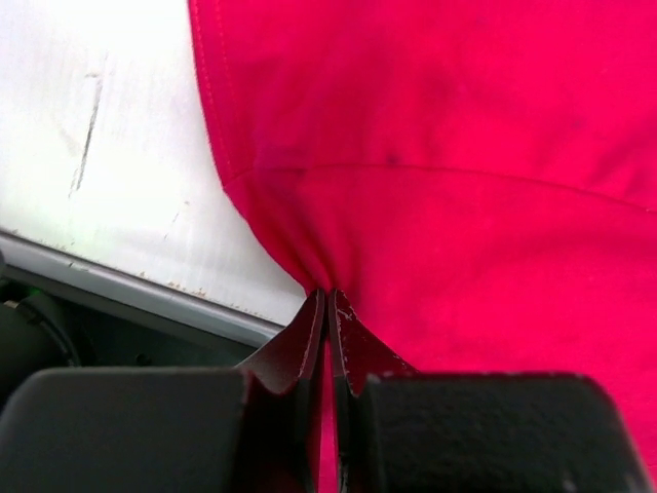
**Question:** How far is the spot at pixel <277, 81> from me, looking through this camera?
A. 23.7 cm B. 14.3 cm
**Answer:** B.

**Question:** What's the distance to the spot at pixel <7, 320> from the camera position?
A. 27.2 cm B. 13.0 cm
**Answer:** B.

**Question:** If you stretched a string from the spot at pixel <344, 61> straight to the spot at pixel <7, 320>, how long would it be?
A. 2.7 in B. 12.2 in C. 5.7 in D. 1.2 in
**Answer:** C.

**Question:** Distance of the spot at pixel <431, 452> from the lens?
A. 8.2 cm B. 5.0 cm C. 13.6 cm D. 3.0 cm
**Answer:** D.

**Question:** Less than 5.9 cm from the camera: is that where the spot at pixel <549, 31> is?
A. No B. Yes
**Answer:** A.

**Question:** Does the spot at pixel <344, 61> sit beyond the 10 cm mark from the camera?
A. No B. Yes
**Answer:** B.

